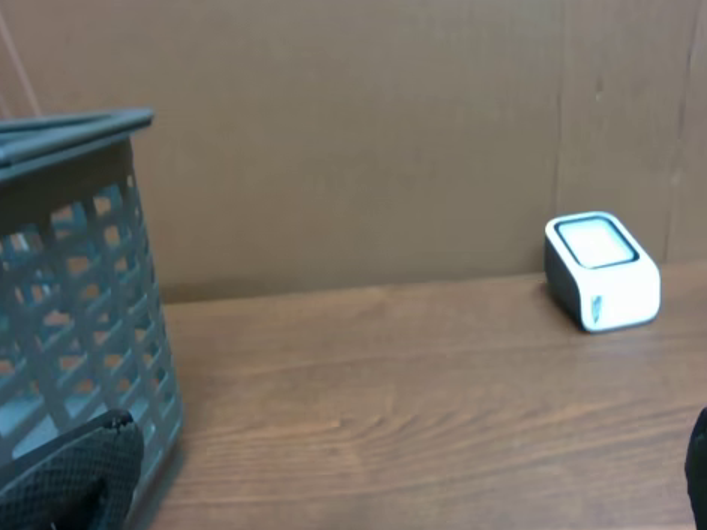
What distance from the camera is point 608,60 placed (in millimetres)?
514

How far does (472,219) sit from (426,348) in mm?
196

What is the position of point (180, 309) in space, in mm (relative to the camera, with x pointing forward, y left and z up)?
(685, 232, -60)

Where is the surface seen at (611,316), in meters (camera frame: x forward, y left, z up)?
(0.480, -0.268, -0.054)

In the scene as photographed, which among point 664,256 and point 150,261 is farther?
point 664,256

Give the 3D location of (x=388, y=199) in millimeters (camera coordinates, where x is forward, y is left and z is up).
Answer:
(626, -47, 84)

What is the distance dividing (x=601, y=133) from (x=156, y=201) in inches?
22.58

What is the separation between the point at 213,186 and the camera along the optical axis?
0.655 meters

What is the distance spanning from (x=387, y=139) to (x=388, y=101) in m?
0.046

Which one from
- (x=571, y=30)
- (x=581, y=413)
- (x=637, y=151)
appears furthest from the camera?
(x=637, y=151)

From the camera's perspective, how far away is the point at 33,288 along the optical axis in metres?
0.261

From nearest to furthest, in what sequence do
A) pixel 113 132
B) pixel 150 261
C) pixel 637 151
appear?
pixel 113 132 → pixel 150 261 → pixel 637 151

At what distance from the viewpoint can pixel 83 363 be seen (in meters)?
0.284

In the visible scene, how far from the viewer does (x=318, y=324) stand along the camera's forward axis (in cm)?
59.8

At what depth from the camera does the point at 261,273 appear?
0.702m

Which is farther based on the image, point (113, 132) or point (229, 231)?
point (229, 231)

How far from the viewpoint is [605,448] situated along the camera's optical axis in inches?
14.11

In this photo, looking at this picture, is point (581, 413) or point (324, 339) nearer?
point (581, 413)

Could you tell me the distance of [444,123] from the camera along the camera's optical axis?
0.573 meters

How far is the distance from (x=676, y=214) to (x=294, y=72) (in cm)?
50.2

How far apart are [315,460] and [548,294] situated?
34.5 centimetres

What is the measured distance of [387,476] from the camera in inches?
14.69

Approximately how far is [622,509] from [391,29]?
19.86 inches
